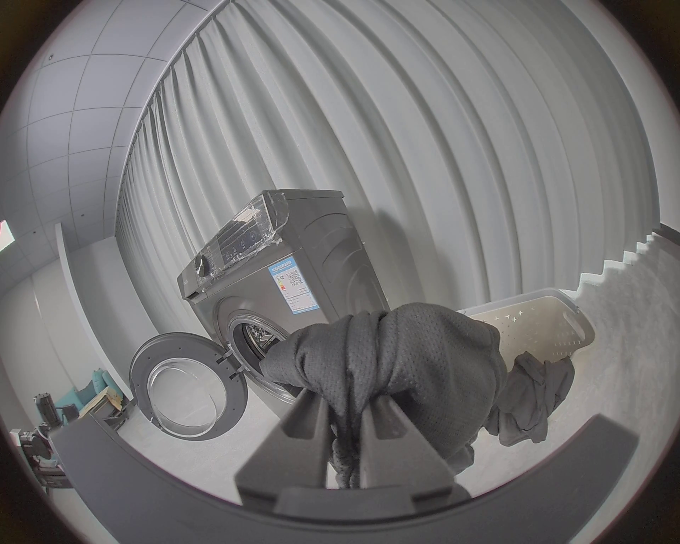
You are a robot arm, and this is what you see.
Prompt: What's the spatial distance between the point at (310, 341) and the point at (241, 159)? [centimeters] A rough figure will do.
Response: roughly 112 centimeters

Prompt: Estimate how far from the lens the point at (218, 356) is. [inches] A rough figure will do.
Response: Roughly 21 inches.

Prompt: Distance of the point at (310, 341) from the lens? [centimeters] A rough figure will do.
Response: Depth: 8 centimeters.

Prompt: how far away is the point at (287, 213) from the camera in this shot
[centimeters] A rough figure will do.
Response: About 32 centimeters from the camera.

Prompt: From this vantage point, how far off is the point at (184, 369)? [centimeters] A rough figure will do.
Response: Estimated at 47 centimeters.

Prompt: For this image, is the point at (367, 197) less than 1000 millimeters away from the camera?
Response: Yes.

